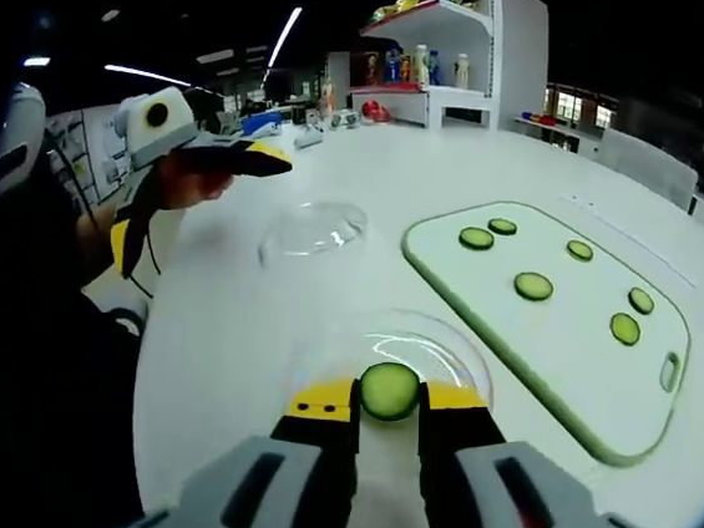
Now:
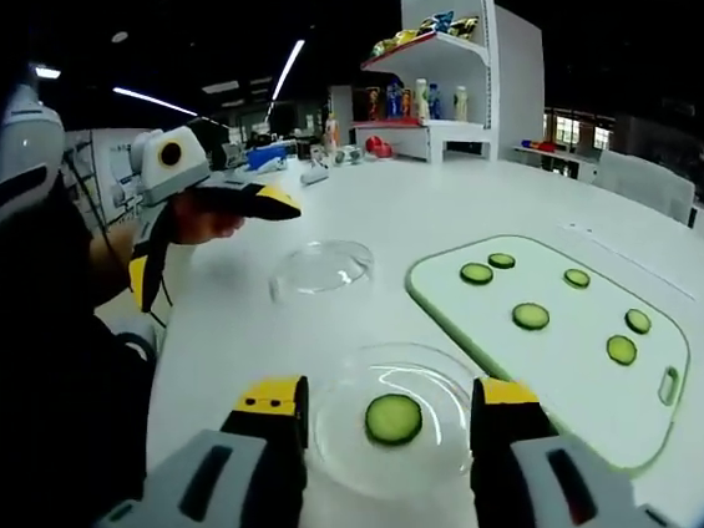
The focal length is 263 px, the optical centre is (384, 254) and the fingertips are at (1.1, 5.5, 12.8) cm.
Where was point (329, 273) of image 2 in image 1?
[321, 235]
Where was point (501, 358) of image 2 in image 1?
[502, 328]
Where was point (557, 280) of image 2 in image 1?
[560, 251]
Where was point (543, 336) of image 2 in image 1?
[546, 308]
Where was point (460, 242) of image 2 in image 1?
[459, 206]
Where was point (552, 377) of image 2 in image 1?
[554, 351]
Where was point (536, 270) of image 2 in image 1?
[538, 239]
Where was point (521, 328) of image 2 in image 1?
[523, 297]
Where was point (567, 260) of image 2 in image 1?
[570, 232]
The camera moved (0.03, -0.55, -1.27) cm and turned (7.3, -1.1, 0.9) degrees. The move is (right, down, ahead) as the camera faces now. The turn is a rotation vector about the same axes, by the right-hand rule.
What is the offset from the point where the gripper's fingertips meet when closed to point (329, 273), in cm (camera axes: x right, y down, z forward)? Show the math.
Match in image 1: (321, 235)
Lens distortion: small
With the camera's turn undone = (321, 235) rotated by (-7.3, 1.1, -0.9) degrees = (326, 270)
Shift in x = 326 - 329 = -3 px, too small to triangulate
Estimated depth: about 27.6 cm
Right of the camera = (x - centre x) * depth / focal length = (329 - 384) * 27.6 / 263 = -5.8 cm
Down from the camera = (y - centre y) * depth / focal length = (273 - 254) * 27.6 / 263 = 2.0 cm
From the fingertips = (right, down, depth) - fingertips = (-5.8, 2.0, 27.6) - (1.1, 5.5, 12.8) = (-6.9, -3.5, 14.8) cm
If I closed now, would that point be between the fingertips? no
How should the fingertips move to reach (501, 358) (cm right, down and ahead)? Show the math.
Match in image 1: (502, 328)
Lens distortion: too large to triangulate
Estimated depth: about 15.8 cm
Right of the camera: about 8.0 cm
Down from the camera: about 7.1 cm
From the fingertips = (right, down, depth) - fingertips = (8.0, 7.1, 15.8) - (1.1, 5.5, 12.8) = (6.9, 1.6, 3.0) cm
If I closed now, would that point be between the fingertips? no
